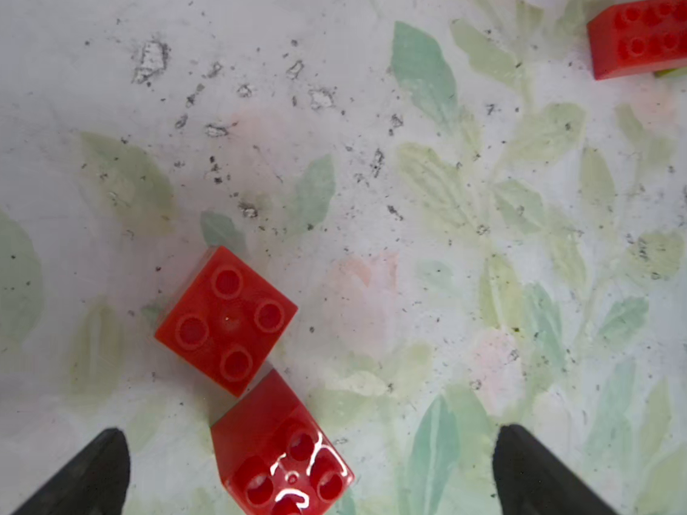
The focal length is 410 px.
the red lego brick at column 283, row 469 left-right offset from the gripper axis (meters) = left 0.011
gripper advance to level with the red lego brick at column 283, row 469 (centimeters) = 1.8
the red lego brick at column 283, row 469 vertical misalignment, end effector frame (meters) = down 0.034
